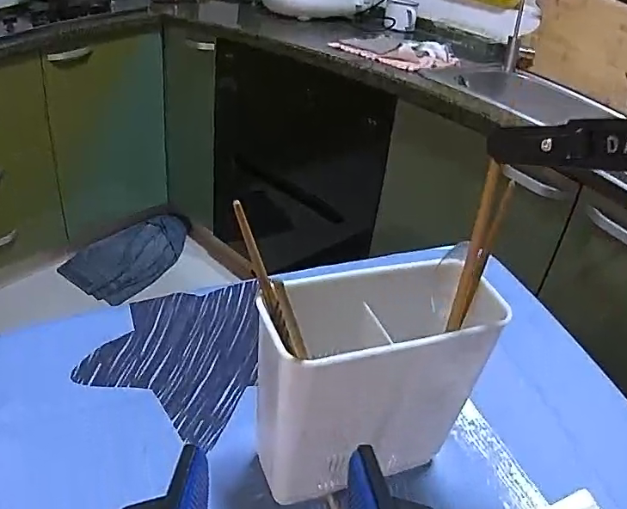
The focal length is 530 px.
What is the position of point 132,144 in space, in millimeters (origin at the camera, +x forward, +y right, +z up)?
(1652, -587, 374)

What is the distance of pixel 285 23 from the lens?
4.456 ft

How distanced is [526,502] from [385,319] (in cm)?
19.7

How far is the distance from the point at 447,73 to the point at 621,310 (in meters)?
0.59

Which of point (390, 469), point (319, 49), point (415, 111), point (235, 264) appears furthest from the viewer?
point (235, 264)

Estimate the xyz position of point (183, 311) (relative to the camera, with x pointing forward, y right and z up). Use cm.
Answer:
(50.0, -12.5, -5.4)

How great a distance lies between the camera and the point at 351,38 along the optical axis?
1240mm

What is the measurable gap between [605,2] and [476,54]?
0.39 m

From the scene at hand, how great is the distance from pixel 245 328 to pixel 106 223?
1418 millimetres

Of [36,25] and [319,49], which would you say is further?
[36,25]

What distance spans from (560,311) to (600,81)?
2.108ft

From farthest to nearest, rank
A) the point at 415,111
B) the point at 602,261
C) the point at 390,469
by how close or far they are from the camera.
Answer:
the point at 415,111, the point at 602,261, the point at 390,469

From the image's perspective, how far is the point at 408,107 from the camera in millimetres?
1010

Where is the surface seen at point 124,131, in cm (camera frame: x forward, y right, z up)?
(160.1, -59.7, 41.2)

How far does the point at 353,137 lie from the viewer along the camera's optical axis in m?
1.14

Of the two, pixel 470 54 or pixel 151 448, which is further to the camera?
pixel 470 54

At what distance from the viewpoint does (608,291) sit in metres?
0.82

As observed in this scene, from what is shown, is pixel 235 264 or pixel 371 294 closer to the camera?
pixel 371 294

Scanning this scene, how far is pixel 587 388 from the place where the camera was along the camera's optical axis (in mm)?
474

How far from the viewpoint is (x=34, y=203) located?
1486 millimetres

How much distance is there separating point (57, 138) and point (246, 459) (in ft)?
4.52

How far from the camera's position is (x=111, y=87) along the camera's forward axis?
1480mm

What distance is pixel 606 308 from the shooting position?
82.7cm
